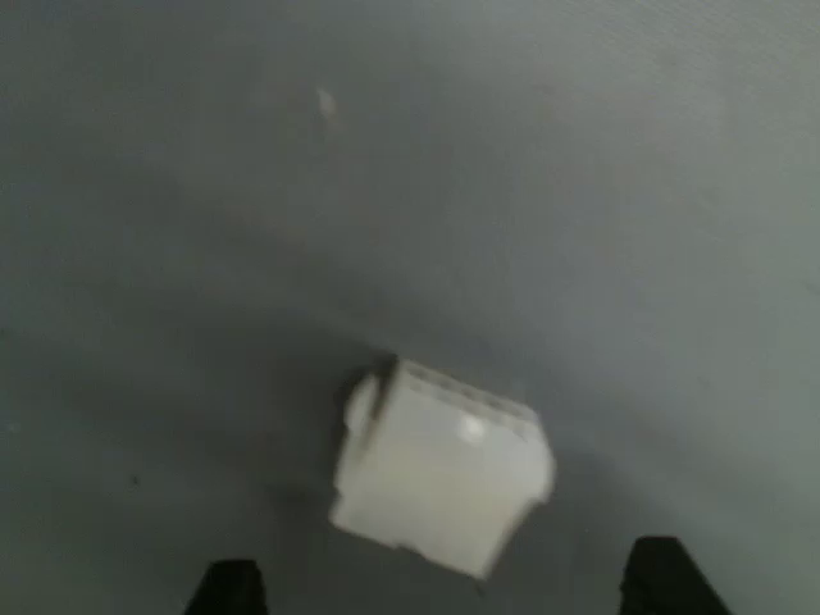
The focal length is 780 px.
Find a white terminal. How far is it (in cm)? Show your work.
Position in the image: (442, 482)
Endpoints: (411, 550), (470, 386)
Span in the image = sqrt((470 - 411)^2 + (550 - 386)^2) = 174 px
True span: about 2.7 cm
Depth = focal length * true span / span in the image = 780 * 2.7 / 174 = 12.1 cm
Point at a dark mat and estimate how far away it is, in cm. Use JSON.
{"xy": [513, 194], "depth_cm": 10.9}
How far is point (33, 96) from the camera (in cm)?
10.3
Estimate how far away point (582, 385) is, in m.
0.12
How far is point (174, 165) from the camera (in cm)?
10.7
